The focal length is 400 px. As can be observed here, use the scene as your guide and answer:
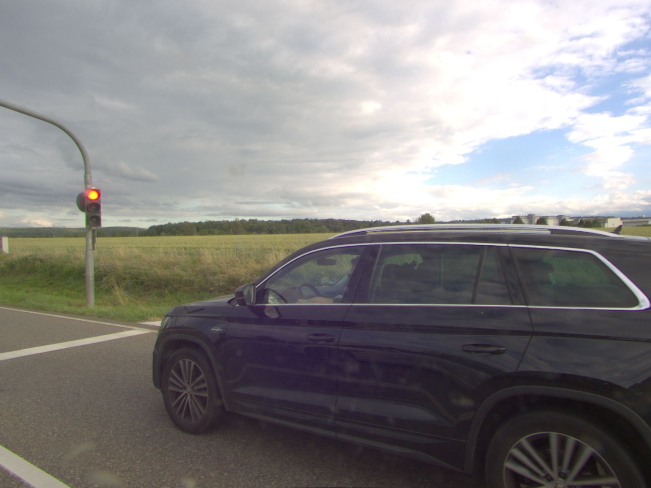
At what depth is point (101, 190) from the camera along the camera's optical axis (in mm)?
12284

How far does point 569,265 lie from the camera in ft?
6.93

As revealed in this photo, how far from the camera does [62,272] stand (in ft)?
65.9

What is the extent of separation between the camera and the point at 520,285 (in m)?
2.27

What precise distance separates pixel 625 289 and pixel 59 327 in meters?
9.55

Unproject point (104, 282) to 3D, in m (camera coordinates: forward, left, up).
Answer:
(17.38, 9.50, -1.63)

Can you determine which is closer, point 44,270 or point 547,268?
point 547,268

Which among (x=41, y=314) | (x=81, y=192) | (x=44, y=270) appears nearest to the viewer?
(x=41, y=314)

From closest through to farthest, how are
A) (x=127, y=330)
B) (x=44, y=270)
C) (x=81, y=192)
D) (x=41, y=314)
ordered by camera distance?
(x=127, y=330), (x=41, y=314), (x=81, y=192), (x=44, y=270)

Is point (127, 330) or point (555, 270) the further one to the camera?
point (127, 330)

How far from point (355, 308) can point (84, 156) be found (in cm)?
1151

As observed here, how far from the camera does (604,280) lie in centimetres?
191

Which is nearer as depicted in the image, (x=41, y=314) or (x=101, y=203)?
(x=41, y=314)

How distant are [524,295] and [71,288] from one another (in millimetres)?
20259

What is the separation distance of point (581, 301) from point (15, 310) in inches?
525

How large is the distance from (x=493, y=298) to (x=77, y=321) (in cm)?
955

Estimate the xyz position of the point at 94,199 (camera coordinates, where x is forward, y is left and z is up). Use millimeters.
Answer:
(12141, 6911, 1279)

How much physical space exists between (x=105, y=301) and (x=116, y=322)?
464 centimetres

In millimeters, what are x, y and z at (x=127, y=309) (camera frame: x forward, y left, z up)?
(10571, 5181, -1659)

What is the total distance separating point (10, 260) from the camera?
24.2 meters

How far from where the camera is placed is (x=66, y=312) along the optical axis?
1062cm

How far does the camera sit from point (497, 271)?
227 centimetres

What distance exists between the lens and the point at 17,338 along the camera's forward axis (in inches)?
287
